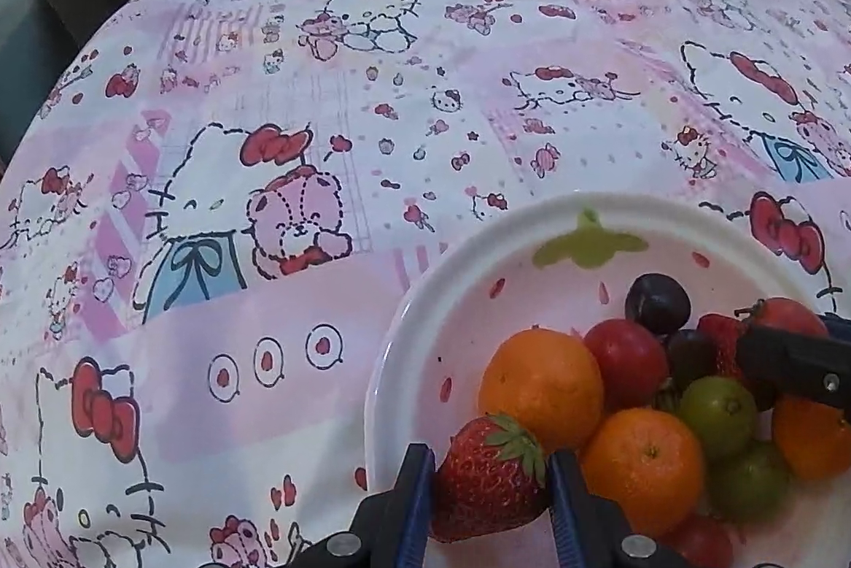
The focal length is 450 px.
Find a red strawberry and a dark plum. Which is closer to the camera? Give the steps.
Red strawberry: at (490, 481), depth ≈ 10.5 cm
Dark plum: at (658, 302), depth ≈ 16.9 cm
Comparison: 10.5 < 16.9
Closer: red strawberry
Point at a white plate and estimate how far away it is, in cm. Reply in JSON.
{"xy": [405, 346], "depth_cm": 15.3}
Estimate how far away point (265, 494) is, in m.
0.147
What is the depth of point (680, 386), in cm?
15.6
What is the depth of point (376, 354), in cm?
16.0
